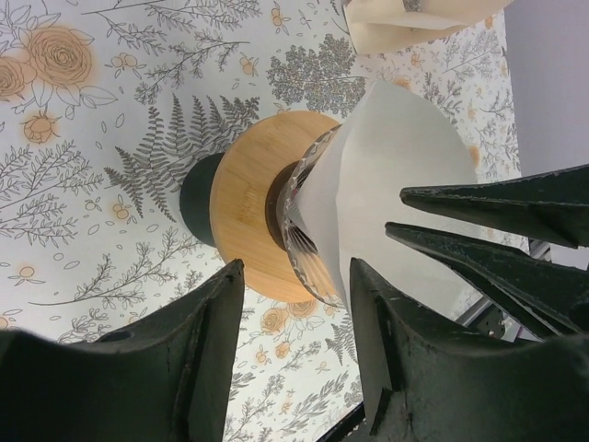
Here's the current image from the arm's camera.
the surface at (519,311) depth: 14 cm.
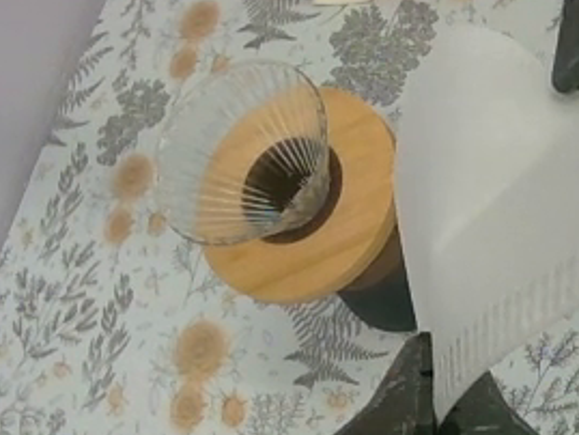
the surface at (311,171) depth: 45 cm.
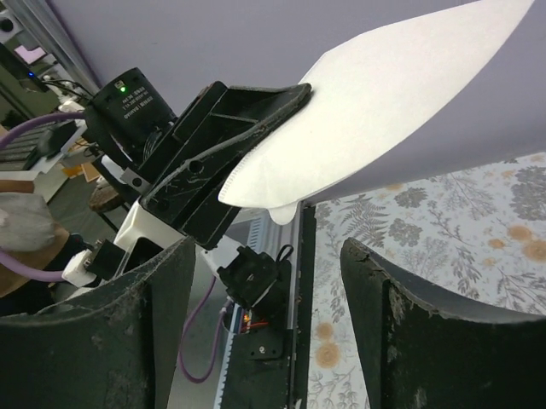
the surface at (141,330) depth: 9 cm.
